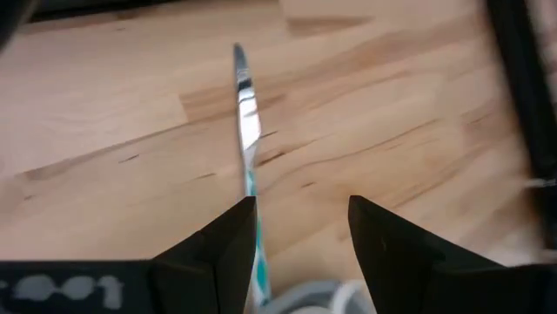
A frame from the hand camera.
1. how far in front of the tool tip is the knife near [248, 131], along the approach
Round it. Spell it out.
five inches
